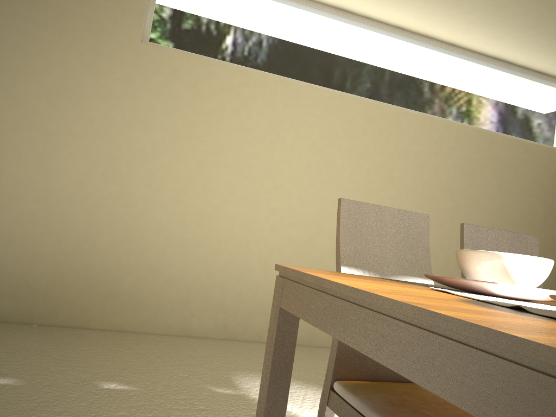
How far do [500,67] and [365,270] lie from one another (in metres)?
4.28

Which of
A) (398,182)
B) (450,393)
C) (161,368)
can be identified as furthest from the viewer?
(398,182)

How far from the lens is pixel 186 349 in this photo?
3399 mm

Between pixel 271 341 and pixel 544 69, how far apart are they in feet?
16.3

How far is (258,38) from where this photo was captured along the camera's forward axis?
13.5ft

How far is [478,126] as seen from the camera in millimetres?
4823

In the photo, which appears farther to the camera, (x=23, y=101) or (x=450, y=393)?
(x=23, y=101)

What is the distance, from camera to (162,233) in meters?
3.74

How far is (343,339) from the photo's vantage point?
863 millimetres

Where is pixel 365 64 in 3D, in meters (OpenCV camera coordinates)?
(0.80, -1.33, 4.44)

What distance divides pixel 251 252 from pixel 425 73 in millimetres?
2437

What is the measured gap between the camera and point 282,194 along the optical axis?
4.05m

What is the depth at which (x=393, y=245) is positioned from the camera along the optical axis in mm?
1587

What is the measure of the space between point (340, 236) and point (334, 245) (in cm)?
270

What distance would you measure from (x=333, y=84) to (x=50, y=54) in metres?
2.31

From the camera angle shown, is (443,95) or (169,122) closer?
(169,122)

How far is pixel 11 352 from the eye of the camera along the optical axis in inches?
108

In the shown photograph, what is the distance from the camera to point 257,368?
318cm

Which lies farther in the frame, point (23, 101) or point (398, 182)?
point (398, 182)

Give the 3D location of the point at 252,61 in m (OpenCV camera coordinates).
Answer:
(-0.22, -1.26, 4.10)

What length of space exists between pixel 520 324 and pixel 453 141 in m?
4.27

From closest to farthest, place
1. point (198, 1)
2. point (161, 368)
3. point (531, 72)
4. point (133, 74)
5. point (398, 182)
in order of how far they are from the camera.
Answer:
1. point (161, 368)
2. point (133, 74)
3. point (198, 1)
4. point (398, 182)
5. point (531, 72)

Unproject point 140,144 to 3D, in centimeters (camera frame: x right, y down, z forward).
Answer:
(-105, -49, 370)
